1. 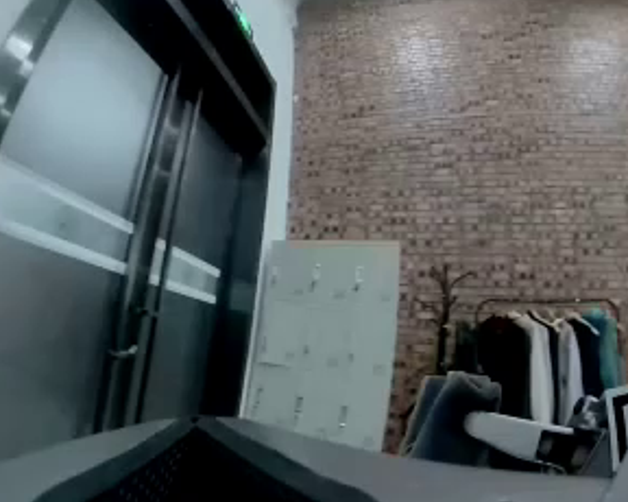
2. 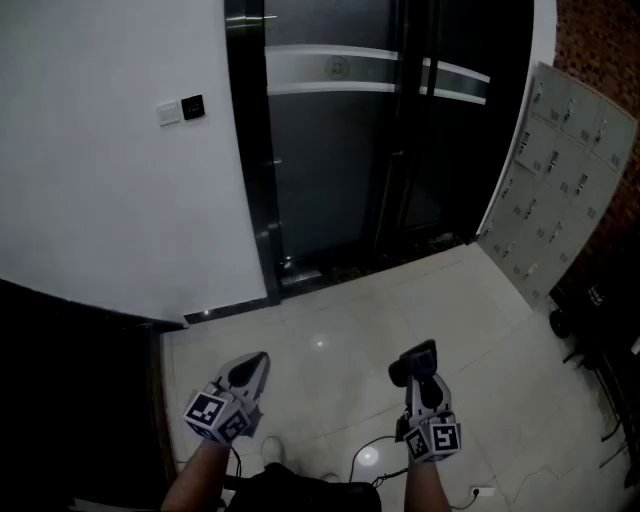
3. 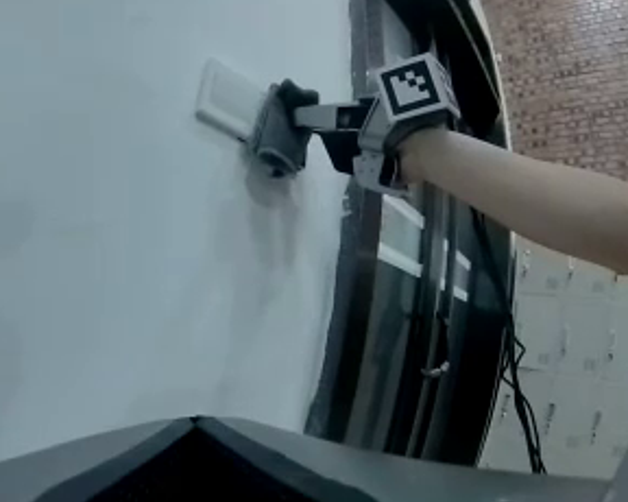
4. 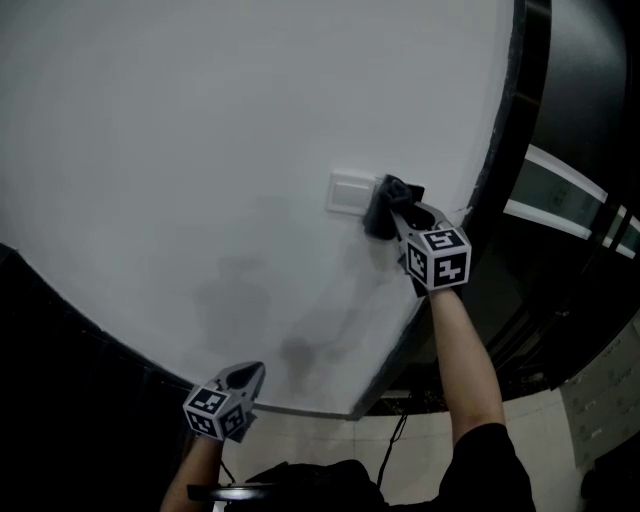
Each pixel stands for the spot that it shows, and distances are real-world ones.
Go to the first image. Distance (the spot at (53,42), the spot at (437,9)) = 3.4 m
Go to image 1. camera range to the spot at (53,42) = 0.8 m
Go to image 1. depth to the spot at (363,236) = 2.3 m
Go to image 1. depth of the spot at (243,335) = 1.9 m
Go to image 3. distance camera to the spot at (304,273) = 0.5 m
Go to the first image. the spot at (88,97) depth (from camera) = 1.0 m
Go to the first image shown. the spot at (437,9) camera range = 2.9 m
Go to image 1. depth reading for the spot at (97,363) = 1.1 m
